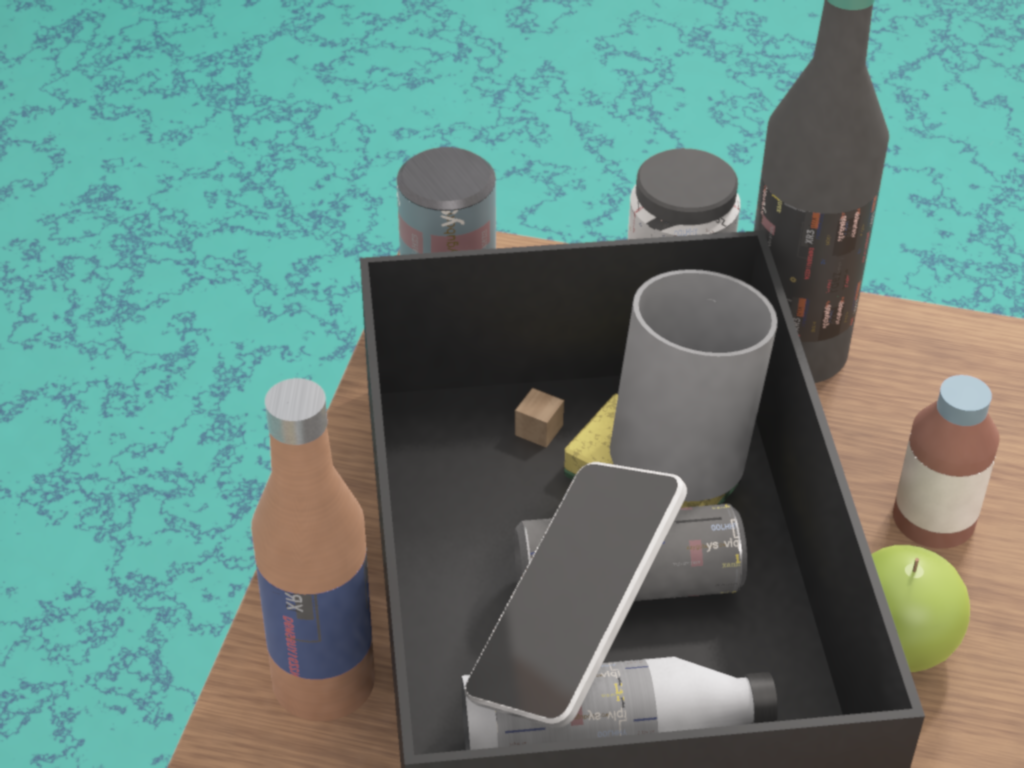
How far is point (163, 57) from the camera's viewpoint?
9.890ft

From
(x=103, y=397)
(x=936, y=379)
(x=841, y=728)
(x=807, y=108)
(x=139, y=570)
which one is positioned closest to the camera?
(x=841, y=728)

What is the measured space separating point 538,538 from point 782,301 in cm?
21.5

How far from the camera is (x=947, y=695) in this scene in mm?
1081

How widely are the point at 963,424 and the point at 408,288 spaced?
356 mm

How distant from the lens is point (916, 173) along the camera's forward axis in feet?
9.240

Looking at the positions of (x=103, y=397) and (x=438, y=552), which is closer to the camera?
(x=438, y=552)

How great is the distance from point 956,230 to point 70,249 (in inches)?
50.74

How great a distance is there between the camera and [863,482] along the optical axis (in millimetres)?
1201

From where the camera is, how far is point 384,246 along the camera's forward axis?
2.682 meters

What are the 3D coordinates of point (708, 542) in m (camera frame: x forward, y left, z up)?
(1.094, -0.116, -0.093)

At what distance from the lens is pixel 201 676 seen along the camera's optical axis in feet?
7.004

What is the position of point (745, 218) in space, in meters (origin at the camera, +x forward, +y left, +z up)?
(2.736, -0.344, 0.244)

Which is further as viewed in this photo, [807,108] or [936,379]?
[936,379]

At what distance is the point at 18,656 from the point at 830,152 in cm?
135.7

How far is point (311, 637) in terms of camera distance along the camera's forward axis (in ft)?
3.311

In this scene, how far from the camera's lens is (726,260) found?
120.2 cm
